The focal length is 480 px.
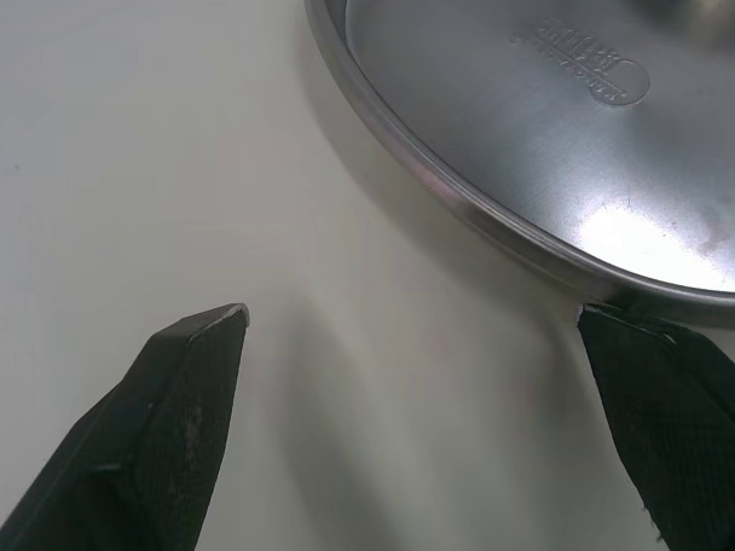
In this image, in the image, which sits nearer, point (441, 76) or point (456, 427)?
point (456, 427)

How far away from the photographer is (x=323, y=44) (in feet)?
0.40

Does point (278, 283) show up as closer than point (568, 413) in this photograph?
No

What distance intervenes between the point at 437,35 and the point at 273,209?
69 millimetres

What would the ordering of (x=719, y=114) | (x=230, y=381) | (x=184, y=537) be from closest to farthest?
(x=184, y=537)
(x=230, y=381)
(x=719, y=114)

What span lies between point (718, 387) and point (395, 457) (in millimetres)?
65

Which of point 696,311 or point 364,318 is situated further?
point 364,318

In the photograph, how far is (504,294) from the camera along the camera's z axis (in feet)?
0.36

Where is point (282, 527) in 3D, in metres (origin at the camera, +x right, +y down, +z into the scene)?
(-0.019, 0.056, 0.105)

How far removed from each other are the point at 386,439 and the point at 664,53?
12.2cm

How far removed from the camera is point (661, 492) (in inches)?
2.80

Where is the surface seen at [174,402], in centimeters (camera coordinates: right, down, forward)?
(-2.7, 1.8, 6.6)

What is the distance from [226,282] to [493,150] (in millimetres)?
79

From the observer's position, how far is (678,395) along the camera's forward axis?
2.65 inches

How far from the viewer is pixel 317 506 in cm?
10.6

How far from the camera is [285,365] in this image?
118 millimetres

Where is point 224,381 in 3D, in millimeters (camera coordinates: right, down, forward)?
(-26, 19, 87)

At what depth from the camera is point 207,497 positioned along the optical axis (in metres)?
0.08

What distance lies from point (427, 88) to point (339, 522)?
0.369 ft

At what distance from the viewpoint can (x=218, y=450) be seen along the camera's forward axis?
0.274ft

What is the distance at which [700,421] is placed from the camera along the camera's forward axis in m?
0.06

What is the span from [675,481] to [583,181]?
0.07 meters

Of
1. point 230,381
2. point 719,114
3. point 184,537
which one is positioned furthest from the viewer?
point 719,114
